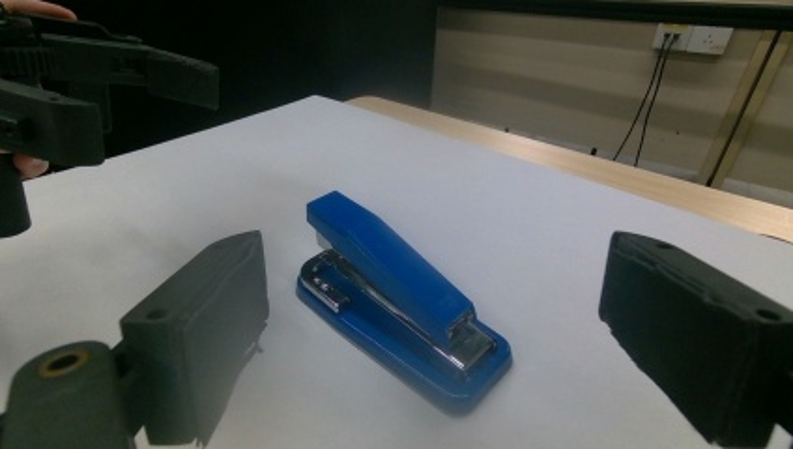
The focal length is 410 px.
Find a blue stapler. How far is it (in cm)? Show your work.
Position in the image: (374, 290)
Edge pixels: (320, 241), (489, 389)
Apparent size = √((489 − 320)² + (389 − 241)²) = 225 px
Real size ≈ 12.8 cm
Distance = focal length × real size ÷ apparent size = 410 × 12.8 ÷ 225 = 23.3 cm
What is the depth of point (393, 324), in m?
0.214
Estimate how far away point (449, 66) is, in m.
1.594
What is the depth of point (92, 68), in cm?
20.7
